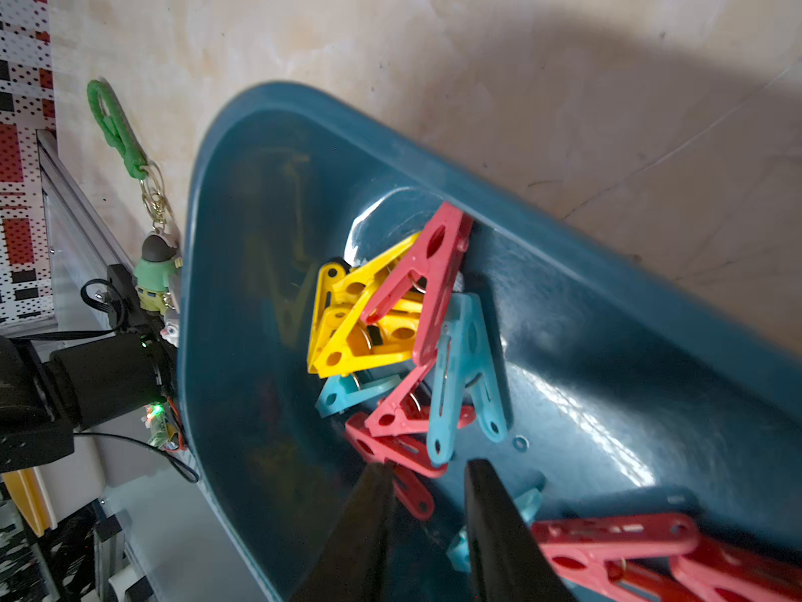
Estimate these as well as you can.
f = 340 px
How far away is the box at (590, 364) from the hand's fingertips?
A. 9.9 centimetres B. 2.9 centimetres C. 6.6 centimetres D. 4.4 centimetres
C
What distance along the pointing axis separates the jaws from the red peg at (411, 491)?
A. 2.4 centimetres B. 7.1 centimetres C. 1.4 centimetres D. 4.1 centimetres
D
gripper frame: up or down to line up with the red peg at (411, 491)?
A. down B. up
A
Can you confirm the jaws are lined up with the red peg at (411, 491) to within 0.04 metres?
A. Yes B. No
B
